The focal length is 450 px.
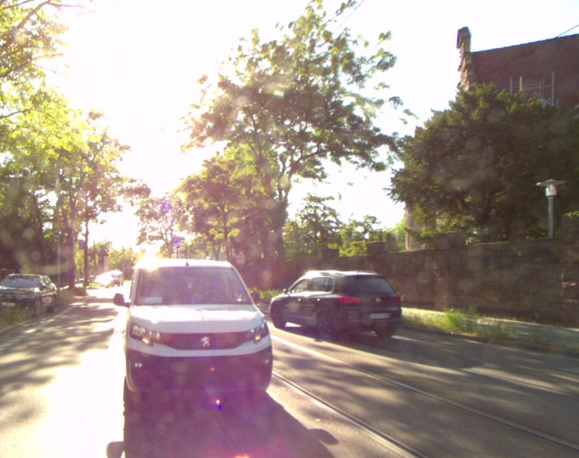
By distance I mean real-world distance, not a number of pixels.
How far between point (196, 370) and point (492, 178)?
18.0 m

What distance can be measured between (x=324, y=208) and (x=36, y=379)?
48.8 meters

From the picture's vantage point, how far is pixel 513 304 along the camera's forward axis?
14649 millimetres

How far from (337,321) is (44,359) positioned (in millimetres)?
6501

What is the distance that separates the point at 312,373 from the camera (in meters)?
7.62

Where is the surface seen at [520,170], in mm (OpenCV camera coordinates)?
(8815, -2180, 21137)

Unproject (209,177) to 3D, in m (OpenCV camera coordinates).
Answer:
(-5.90, -3.59, 31.66)

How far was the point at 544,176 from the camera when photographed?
1906 cm

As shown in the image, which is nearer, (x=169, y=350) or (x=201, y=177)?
(x=169, y=350)

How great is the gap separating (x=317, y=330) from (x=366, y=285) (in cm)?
177

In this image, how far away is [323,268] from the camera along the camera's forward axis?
26.6 metres

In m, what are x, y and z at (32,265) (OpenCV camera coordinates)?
(-20.05, 2.71, 31.42)

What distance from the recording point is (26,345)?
953cm

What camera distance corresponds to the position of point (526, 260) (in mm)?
14292

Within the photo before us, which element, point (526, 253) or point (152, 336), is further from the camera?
point (526, 253)

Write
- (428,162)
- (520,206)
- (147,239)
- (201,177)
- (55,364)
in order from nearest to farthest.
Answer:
1. (55,364)
2. (520,206)
3. (428,162)
4. (201,177)
5. (147,239)

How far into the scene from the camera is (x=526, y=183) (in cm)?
1969

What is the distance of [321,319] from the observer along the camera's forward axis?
1104 centimetres

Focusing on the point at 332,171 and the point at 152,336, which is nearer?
the point at 152,336

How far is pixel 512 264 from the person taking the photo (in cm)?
1477

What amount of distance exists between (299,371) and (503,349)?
5116mm

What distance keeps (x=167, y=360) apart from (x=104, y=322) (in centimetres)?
1132

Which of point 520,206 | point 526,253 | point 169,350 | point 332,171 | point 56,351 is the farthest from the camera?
point 332,171
